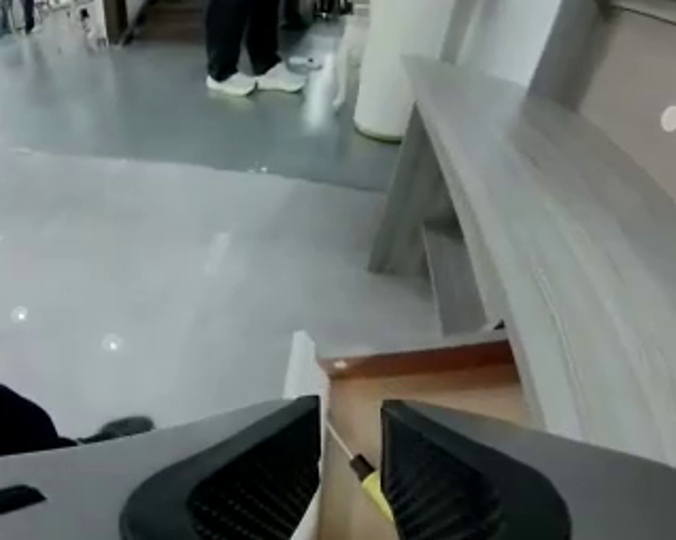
**Question:** In terms of depth, which comes first from the camera: the open wooden drawer at x=432, y=364 or the long worktop at x=581, y=268? Tell me briefly.
**Answer:** Closer: the long worktop

**Question:** Estimate the camera's range to the point at x=623, y=147. Answer in a sentence.
**Answer:** The camera is 0.475 m from the point at x=623, y=147.

**Question:** Does the gap between the lens and the point at x=137, y=317 exceed 2 m?
**Answer:** no

**Question:** Which object, the point at x=169, y=71 or the point at x=296, y=122, has more distance to the camera? Tell me briefly.
**Answer:** Probably the point at x=169, y=71.

